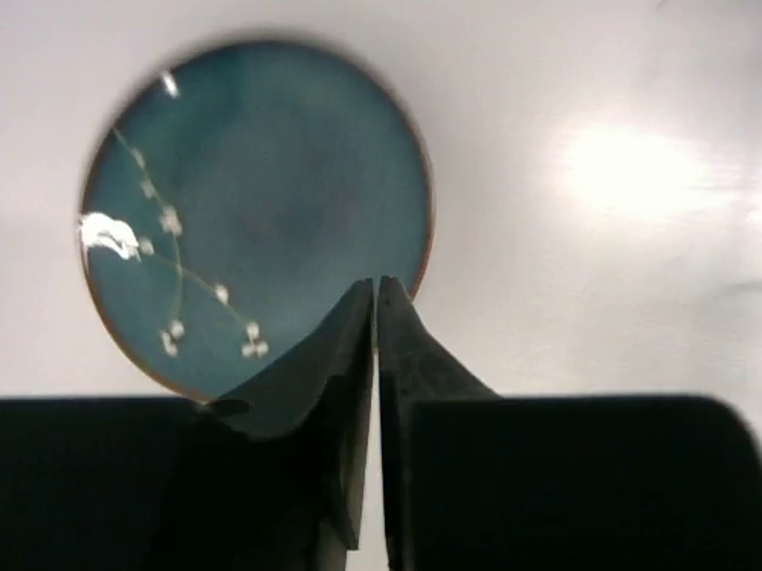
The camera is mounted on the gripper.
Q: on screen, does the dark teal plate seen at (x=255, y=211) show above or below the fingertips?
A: In the image, the dark teal plate seen at (x=255, y=211) is above the fingertips.
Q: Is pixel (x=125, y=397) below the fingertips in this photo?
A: Yes.
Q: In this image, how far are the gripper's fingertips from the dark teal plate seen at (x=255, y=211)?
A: 0.221m from the fingertips.
